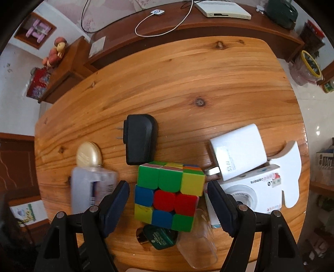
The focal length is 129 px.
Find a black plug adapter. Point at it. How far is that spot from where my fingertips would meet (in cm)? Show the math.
Where the fingertips would meet: pixel (169, 183), depth ≈ 12.9 cm
Black plug adapter: pixel (140, 140), depth ≈ 13.1 cm
Ahead = object depth - fingertip depth = 13.1 - 12.9 = 0.2 cm
Right of the fingertips ≈ -3.1 cm
Down from the fingertips ≈ -4.4 cm
Total distance = √(ahead² + right² + down²) = √(0.2² + (-3.1)² + (-4.4)²) = 5.4 cm
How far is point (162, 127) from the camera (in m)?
0.150
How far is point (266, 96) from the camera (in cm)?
12.5
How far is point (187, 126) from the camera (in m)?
0.145
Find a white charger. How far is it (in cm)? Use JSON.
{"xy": [238, 151], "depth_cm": 10.9}
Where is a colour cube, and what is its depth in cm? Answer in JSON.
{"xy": [167, 194], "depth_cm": 9.3}
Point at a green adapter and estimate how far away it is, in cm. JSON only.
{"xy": [161, 238], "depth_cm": 10.9}
